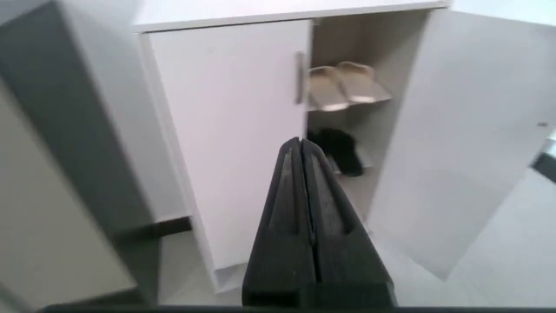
- closer one (the point at (408, 189), the point at (370, 200)): the point at (408, 189)
- Euclidean the point at (370, 200)–the point at (426, 43): 42.5 cm
- sensor-to-point at (216, 271) distance: 79.7 cm
- the point at (88, 236) farther than the point at (481, 38) by: 13.2 cm
- Euclidean the point at (195, 14)–the point at (481, 38): 43.0 cm
